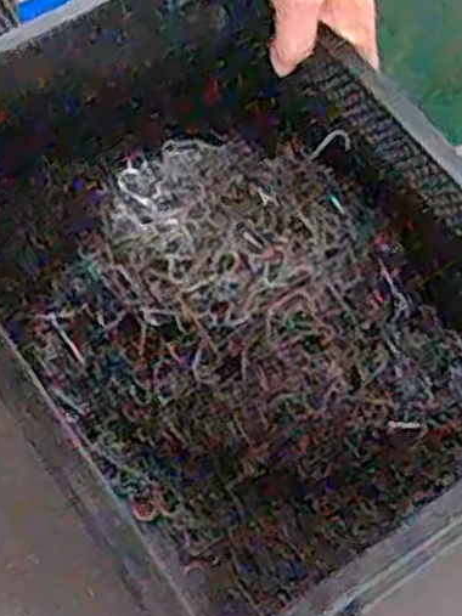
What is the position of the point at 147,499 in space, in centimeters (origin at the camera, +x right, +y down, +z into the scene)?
(-4.4, 10.2, 48.4)

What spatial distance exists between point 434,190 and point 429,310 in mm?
60

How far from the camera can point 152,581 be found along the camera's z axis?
0.474 metres

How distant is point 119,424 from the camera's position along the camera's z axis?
0.496 meters

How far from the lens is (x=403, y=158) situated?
48.5 cm

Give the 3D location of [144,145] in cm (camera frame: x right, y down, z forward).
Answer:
(-4.9, -8.9, 52.6)

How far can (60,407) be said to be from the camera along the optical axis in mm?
502

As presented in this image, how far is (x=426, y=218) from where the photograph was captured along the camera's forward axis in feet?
1.581

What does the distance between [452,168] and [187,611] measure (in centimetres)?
25.8

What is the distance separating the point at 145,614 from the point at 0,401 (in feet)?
0.459

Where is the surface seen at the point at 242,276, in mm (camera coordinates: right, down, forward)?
(5, -15, 467)

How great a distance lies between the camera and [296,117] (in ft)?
1.701

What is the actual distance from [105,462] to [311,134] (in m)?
0.209

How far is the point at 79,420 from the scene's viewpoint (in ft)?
1.638

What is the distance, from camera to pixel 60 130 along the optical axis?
52.8 cm

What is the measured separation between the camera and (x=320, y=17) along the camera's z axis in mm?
502

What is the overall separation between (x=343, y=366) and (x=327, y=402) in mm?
22
